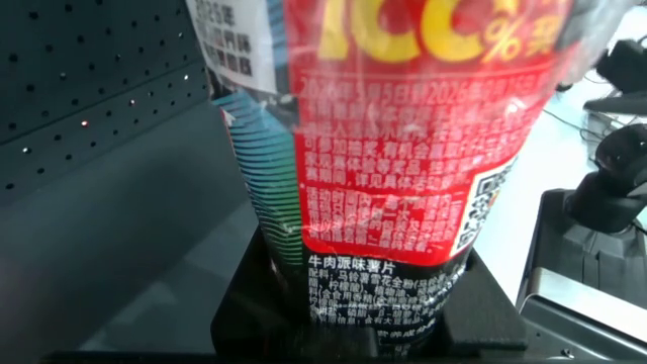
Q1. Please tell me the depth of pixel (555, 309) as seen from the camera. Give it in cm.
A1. About 39 cm from the camera.

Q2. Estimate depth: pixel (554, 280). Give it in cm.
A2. Its depth is about 41 cm.

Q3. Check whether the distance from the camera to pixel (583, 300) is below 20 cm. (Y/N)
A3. N

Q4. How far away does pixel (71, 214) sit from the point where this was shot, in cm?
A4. Pixel (71, 214) sits about 26 cm away.

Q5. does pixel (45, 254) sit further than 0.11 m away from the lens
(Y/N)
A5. Y

